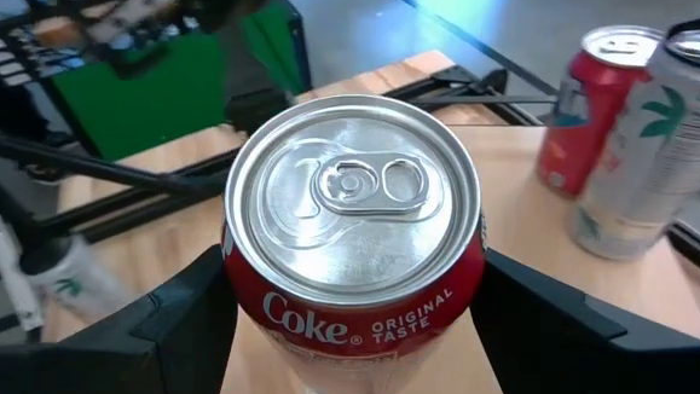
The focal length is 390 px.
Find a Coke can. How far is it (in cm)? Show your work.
Position in the image: (353, 232)
Edges: (267, 123), (441, 333)
Span in pixels = sqrt((441 - 267)^2 + (333 - 123)^2) = 273 px
Real span: about 6.0 cm
Depth = focal length * real span / span in pixels = 390 * 6.0 / 273 = 8.6 cm
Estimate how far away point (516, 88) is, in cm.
207.1
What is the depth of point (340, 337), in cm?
7.6
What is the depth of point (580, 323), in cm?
6.4
